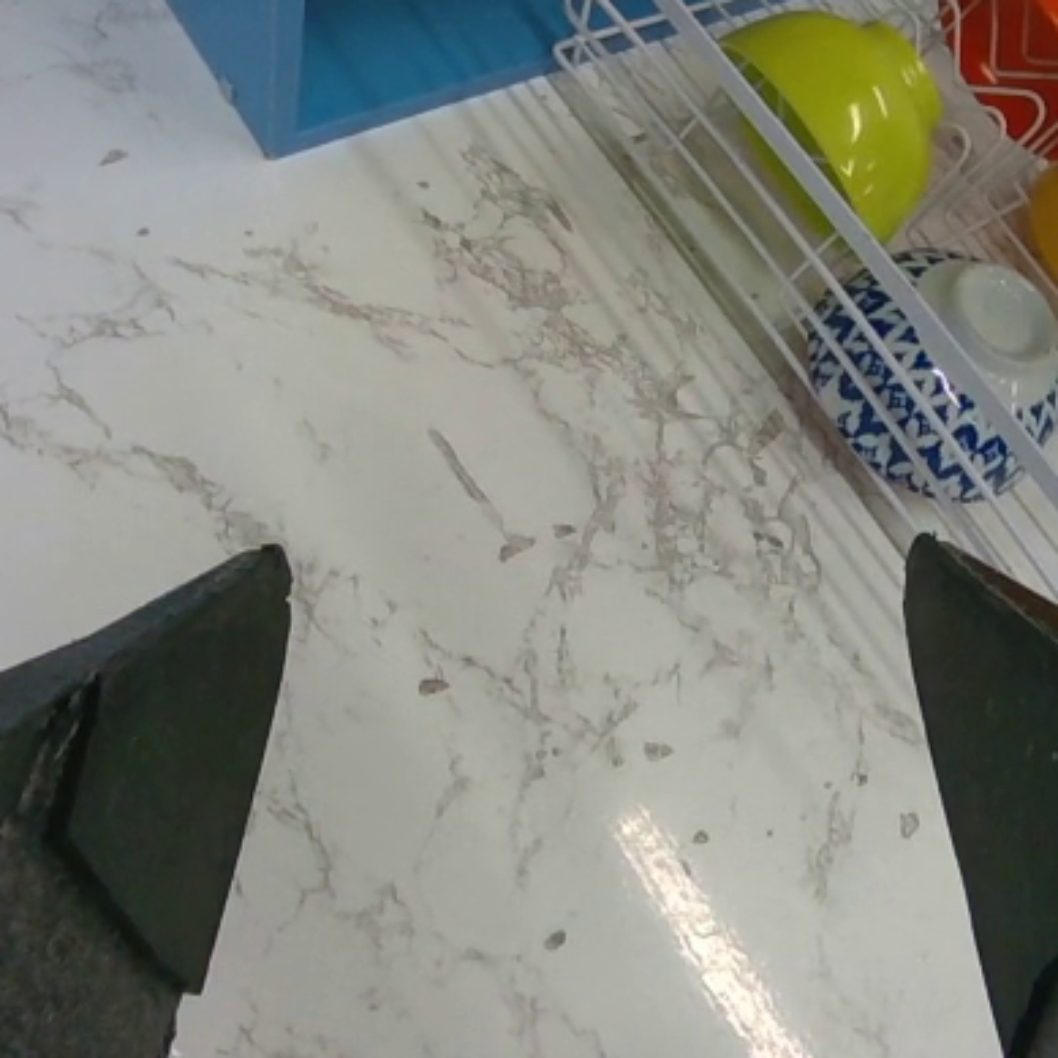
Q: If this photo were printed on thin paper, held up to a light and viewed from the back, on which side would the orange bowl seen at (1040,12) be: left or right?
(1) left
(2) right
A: (1) left
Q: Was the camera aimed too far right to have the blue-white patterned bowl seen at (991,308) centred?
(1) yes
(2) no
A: (2) no
